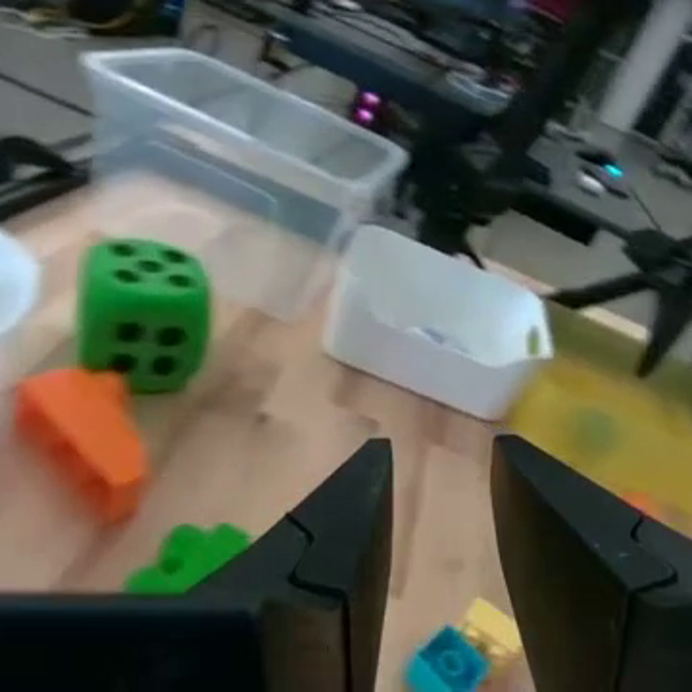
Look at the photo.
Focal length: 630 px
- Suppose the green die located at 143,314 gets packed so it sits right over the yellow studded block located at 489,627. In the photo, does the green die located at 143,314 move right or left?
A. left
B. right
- B.
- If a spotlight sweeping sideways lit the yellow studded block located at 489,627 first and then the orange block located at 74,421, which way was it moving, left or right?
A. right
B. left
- B.
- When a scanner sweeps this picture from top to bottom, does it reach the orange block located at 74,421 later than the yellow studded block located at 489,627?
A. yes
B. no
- B.
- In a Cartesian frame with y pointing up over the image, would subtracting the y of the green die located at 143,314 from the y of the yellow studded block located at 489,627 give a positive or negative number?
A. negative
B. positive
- A.
